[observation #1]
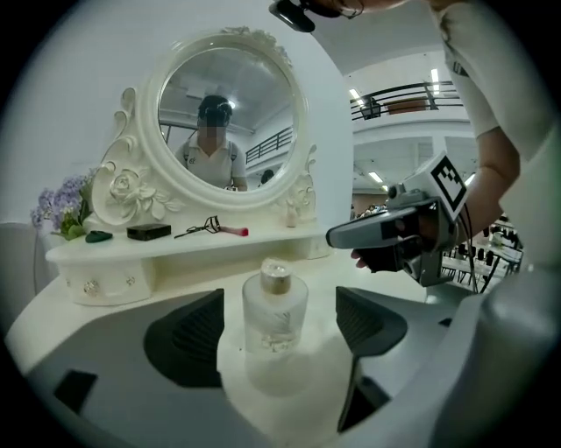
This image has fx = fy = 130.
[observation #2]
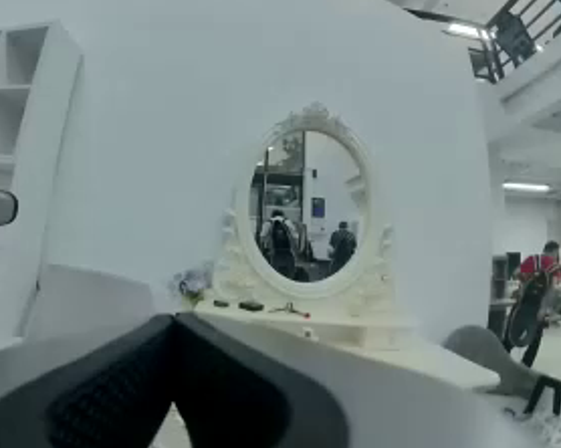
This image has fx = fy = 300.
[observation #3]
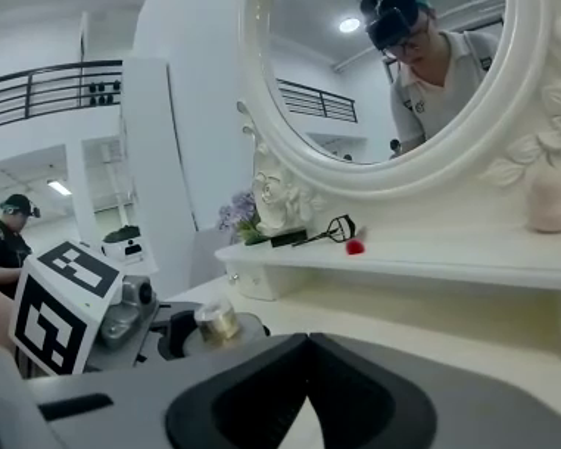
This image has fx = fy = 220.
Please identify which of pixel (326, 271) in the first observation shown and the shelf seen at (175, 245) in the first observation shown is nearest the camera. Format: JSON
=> {"result": "shelf seen at (175, 245) in the first observation shown"}
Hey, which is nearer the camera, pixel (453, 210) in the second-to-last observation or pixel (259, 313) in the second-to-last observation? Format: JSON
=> {"result": "pixel (259, 313) in the second-to-last observation"}
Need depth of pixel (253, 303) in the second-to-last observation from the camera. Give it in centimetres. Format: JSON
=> {"result_cm": 104.0}
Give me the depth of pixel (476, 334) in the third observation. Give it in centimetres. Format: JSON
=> {"result_cm": 15.6}
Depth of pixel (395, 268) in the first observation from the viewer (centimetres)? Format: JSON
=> {"result_cm": 13.7}
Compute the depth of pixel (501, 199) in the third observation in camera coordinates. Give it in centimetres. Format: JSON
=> {"result_cm": 16.9}
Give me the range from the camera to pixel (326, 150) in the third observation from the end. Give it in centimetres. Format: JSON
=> {"result_cm": 55.8}
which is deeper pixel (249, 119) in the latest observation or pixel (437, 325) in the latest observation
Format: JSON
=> {"result": "pixel (249, 119) in the latest observation"}
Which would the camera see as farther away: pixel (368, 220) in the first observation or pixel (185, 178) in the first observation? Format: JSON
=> {"result": "pixel (185, 178) in the first observation"}
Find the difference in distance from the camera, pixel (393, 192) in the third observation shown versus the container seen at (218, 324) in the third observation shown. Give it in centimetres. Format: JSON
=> {"result_cm": 10.0}
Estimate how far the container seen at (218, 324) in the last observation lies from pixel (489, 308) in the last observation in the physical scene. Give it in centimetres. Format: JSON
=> {"result_cm": 27.7}
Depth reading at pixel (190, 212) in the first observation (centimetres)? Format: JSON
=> {"result_cm": 26.3}
